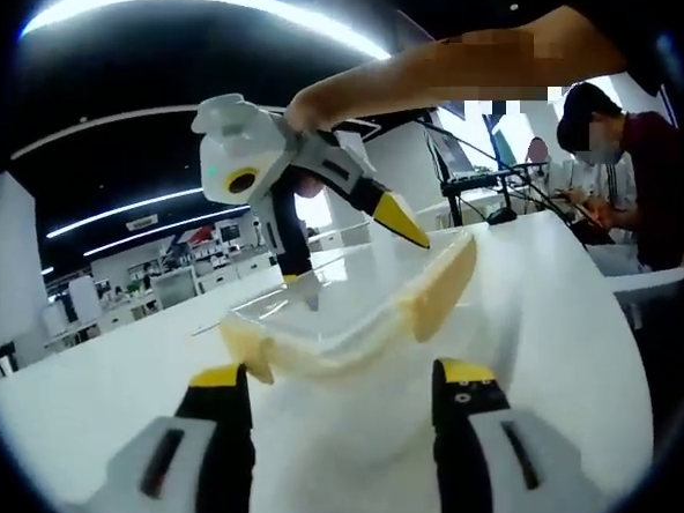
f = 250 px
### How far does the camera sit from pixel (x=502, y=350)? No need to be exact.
14 centimetres.

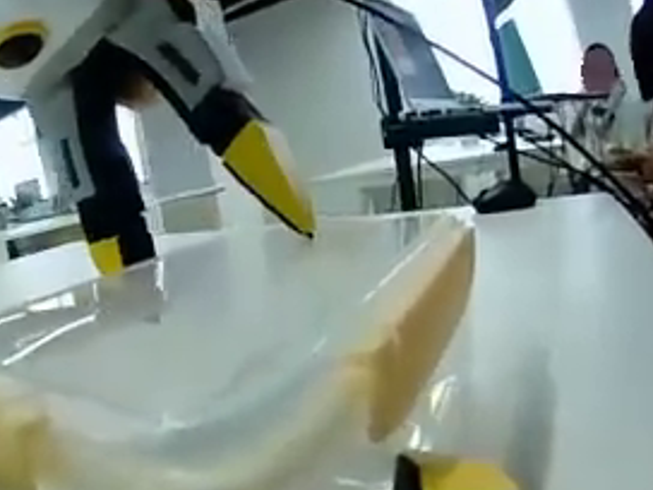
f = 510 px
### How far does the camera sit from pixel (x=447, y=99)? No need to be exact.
105 centimetres.

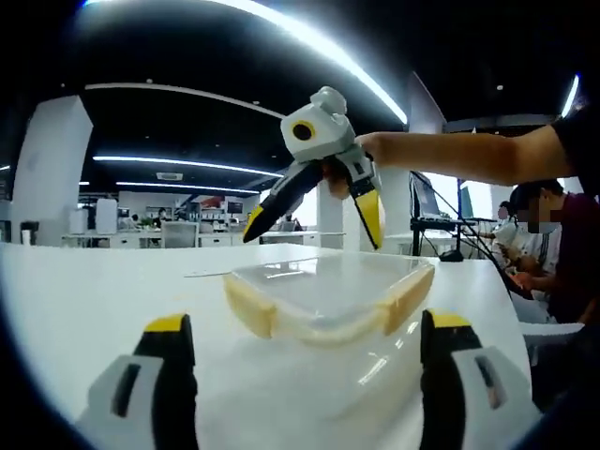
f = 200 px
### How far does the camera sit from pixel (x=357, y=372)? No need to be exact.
13 centimetres.

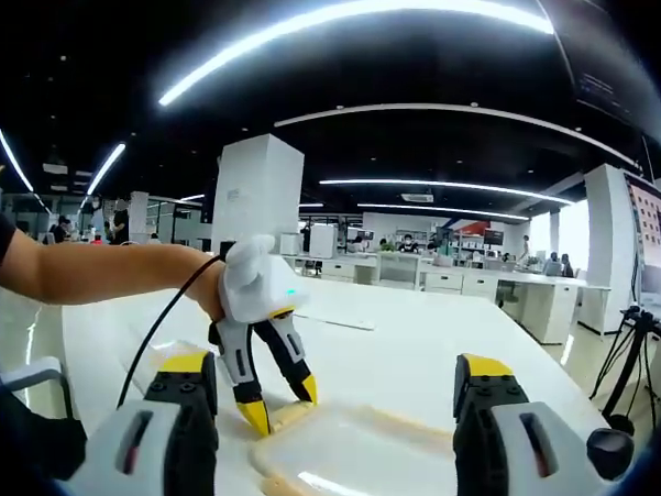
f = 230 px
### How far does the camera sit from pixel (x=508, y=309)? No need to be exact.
259 centimetres.

